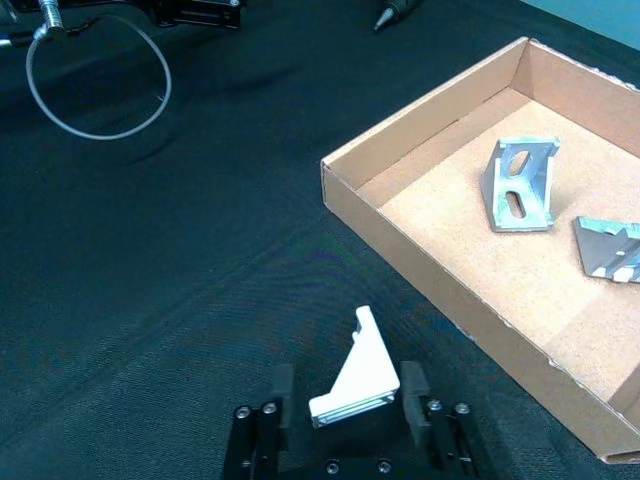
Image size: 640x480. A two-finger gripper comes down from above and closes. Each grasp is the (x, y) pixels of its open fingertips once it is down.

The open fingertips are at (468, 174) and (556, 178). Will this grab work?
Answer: Yes

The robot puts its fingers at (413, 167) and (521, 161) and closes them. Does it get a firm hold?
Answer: No

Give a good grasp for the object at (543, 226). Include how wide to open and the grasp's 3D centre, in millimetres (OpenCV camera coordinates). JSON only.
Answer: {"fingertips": [[471, 194], [563, 191]], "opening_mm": 57, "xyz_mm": [123, -30, 243]}

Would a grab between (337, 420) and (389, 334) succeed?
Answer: No

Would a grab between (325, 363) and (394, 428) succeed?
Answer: Yes

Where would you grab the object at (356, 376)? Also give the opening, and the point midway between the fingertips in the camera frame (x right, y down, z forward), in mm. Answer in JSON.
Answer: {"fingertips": [[314, 371], [416, 378]], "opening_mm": 50, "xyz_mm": [22, 66, 192]}

